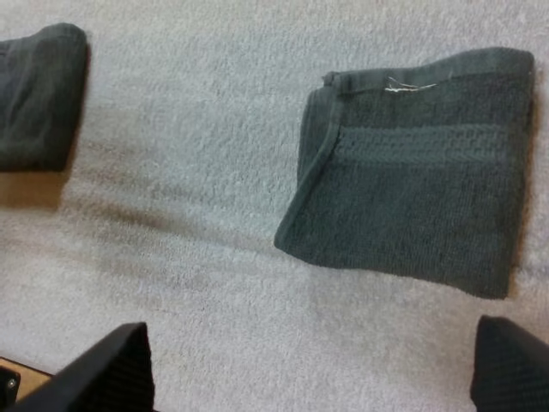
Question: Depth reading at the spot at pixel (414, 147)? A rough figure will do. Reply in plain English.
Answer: I'd estimate 34 centimeters.

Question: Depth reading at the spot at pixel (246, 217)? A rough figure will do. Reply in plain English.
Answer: I'd estimate 40 centimeters.

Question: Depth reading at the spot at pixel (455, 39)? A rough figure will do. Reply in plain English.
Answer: I'd estimate 34 centimeters.

